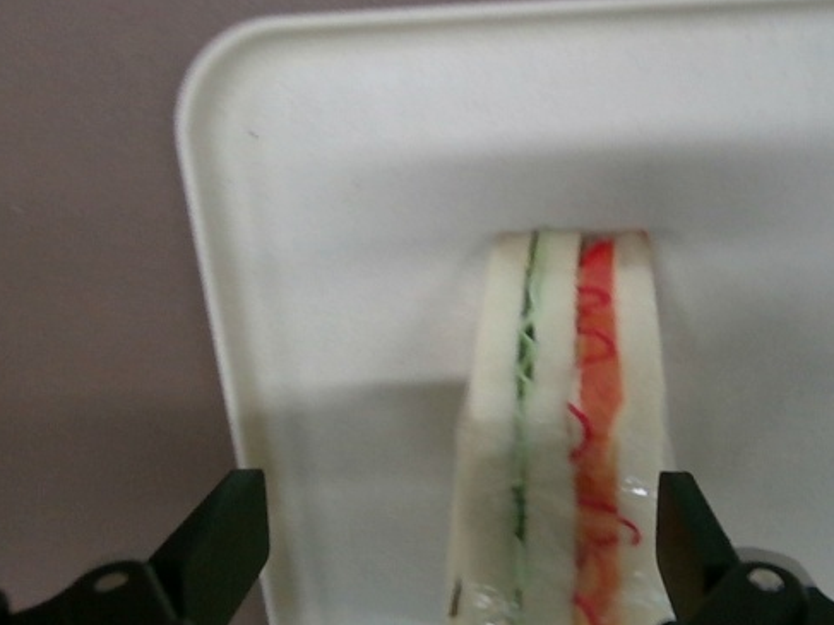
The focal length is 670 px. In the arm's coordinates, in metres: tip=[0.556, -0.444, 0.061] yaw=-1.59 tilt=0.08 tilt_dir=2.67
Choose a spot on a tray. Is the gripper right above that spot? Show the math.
Tray: at (821, 156)
Spot straight below the gripper: (468, 472)
Gap right in the image ~ 0.102 m
Gap up in the image ~ 0.074 m
Image right, in the arm's axes = (cos(yaw), sin(yaw)) = (cos(-1.59), sin(-1.59)) = (-0.019, -1.000)
Image up, in the arm's axes = (-sin(yaw), cos(yaw)) = (1.000, -0.019)
Move = gap right * image right + gap up * image up = 0.102 * (-0.019, -1.000) + 0.074 * (1.000, -0.019) = (0.072, -0.103) m
Target = tip + move = (0.556, -0.444) + (0.072, -0.103) = (0.628, -0.547) m
Distance to move = sqrt(0.072**2 + (-0.103)**2) = 0.126 m
Lined up (within 0.02 m)? 0.126 >= 0.02, so no
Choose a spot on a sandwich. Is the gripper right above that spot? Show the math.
Sandwich: at (564, 432)
Spot straight below the gripper: (468, 472)
Gap right in the image ~ 0.024 m
Gap up in the image ~ 0.009 m
Image right, in the arm's axes = (cos(yaw), sin(yaw)) = (cos(-1.59), sin(-1.59)) = (-0.019, -1.000)
Image up, in the arm's axes = (-sin(yaw), cos(yaw)) = (1.000, -0.019)
Move = gap right * image right + gap up * image up = 0.024 * (-0.019, -1.000) + 0.009 * (1.000, -0.019) = (0.009, -0.024) m
Target = tip + move = (0.556, -0.444) + (0.009, -0.024) = (0.565, -0.468) m
Distance to move = sqrt(0.009**2 + (-0.024)**2) = 0.026 m
Lined up (within 0.02 m)? 0.026 >= 0.02, so no
